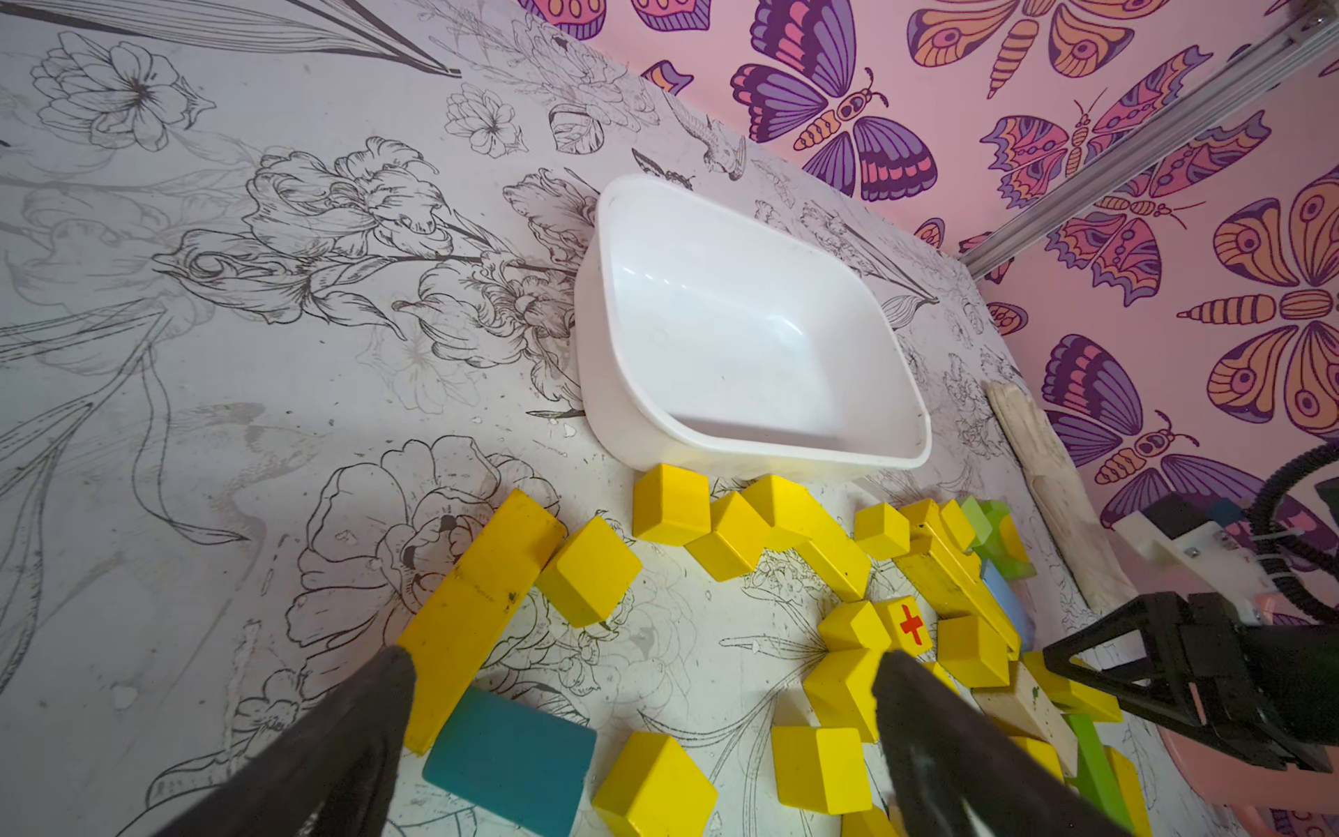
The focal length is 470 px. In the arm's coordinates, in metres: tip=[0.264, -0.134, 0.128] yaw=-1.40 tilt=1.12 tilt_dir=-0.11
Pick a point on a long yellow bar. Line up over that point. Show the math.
Long yellow bar: at (478, 602)
Spot straight below the gripper: (502, 703)
Gap right in the image ≈ -0.014 m
Gap up in the image ≈ 0.031 m
Image right, in the arm's axes = (cos(yaw), sin(yaw)) = (cos(-1.40), sin(-1.40)) = (0.170, -0.985)
Image up, in the arm's axes = (-sin(yaw), cos(yaw)) = (0.985, 0.170)
Move = gap right × image right + gap up × image up = -0.014 × (0.170, -0.985) + 0.031 × (0.985, 0.170) = (0.028, 0.019) m
Target = tip + move = (0.264, -0.134) + (0.028, 0.019) = (0.292, -0.115) m
Length of the move = √(0.028² + 0.019²) = 0.034 m
Lined up before the move (within 0.02 m)? 0.034 ≥ 0.02, so no
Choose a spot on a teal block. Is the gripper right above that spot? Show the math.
Teal block: at (508, 761)
Spot straight below the gripper: (502, 703)
Gap right in the image ≈ 0.003 m
Gap up in the image ≈ -0.017 m
Image right, in the arm's axes = (cos(yaw), sin(yaw)) = (cos(-1.40), sin(-1.40)) = (0.170, -0.985)
Image up, in the arm's axes = (-sin(yaw), cos(yaw)) = (0.985, 0.170)
Move = gap right × image right + gap up × image up = 0.003 × (0.170, -0.985) + (-0.017) × (0.985, 0.170) = (-0.016, -0.006) m
Target = tip + move = (0.264, -0.134) + (-0.016, -0.006) = (0.248, -0.140) m
Length of the move = √((-0.016)² + (-0.006)²) = 0.017 m
Lined up (within 0.02 m)? 0.017 < 0.02, so yes
